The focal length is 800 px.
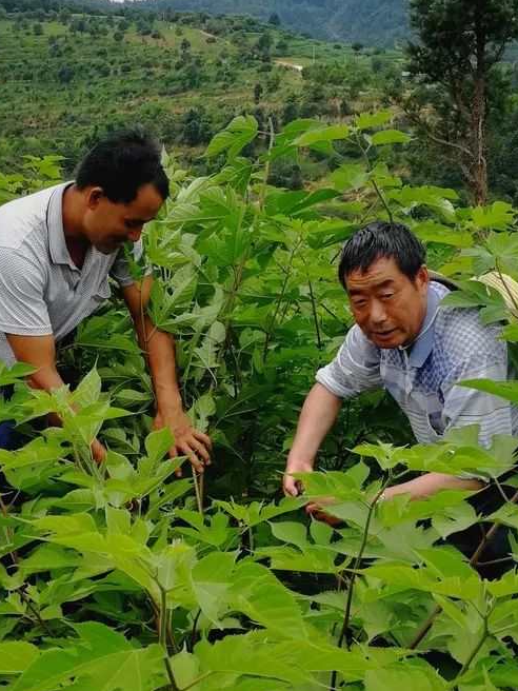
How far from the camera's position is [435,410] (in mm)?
2967

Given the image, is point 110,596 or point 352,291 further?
point 352,291

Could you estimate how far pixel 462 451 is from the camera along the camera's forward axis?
62.1 inches

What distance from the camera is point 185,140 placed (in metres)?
61.8

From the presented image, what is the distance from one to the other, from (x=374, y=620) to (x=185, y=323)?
1.68 m

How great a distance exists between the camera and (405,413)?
316 centimetres

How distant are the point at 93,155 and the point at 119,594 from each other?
1.73m

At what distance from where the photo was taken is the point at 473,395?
271 cm

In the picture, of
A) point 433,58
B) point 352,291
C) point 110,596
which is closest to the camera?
point 110,596

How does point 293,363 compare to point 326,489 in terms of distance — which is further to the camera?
point 293,363

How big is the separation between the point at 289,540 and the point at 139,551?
28.6 inches

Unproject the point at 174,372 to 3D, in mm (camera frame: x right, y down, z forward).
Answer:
(-310, 102, 2907)

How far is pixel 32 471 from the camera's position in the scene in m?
1.96

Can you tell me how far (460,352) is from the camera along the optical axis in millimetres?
2867

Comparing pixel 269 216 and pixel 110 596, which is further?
pixel 269 216

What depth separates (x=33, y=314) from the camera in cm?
294

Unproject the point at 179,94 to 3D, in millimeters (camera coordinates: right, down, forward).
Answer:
(-7473, -22863, 77377)

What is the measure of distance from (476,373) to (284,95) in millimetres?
72223

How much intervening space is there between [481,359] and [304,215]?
0.86 m

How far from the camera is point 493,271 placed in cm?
279

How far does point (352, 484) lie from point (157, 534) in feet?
1.59

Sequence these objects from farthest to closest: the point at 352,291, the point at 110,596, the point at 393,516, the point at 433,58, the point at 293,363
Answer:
the point at 433,58, the point at 293,363, the point at 352,291, the point at 110,596, the point at 393,516

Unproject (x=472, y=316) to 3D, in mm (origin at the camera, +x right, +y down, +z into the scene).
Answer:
(745, -92, 2887)
